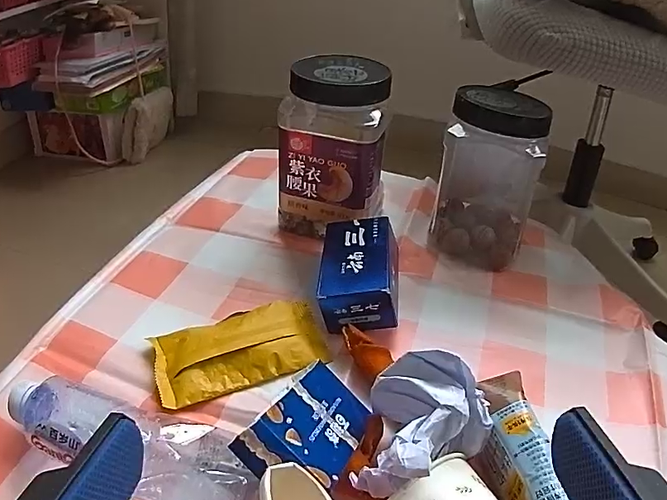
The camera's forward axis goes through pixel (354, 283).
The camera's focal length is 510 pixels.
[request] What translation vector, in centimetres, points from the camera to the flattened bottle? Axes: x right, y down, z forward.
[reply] (-16.4, 8.1, 27.1)
